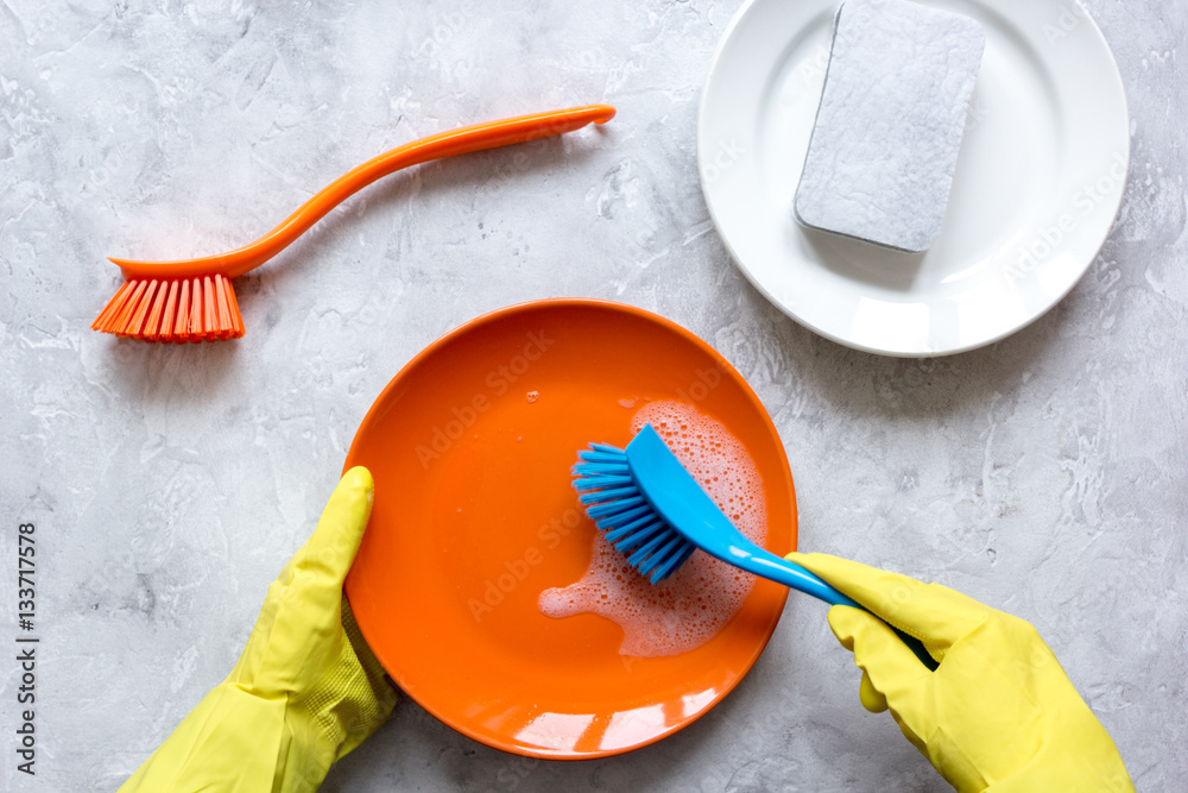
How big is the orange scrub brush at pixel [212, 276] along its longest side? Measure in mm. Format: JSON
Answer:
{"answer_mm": 270}
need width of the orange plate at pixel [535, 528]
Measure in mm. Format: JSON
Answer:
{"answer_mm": 219}
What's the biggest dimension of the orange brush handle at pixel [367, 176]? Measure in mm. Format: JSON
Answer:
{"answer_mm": 248}
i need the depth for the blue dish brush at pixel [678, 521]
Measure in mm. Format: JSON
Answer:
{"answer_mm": 437}
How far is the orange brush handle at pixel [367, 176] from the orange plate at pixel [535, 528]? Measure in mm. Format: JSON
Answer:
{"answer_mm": 189}
